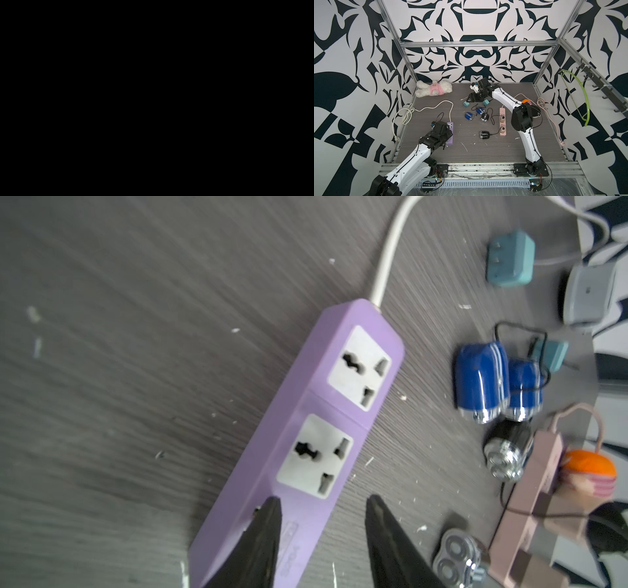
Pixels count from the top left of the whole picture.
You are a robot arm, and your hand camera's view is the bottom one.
My fingers need to get to the purple power strip at pixel (307, 414). Left or right, up or down, forward or back, by how much each?
A. 1 cm left / 3 cm down / 2 cm forward
B. 1 cm left / 3 cm up / 2 cm forward
Answer: B
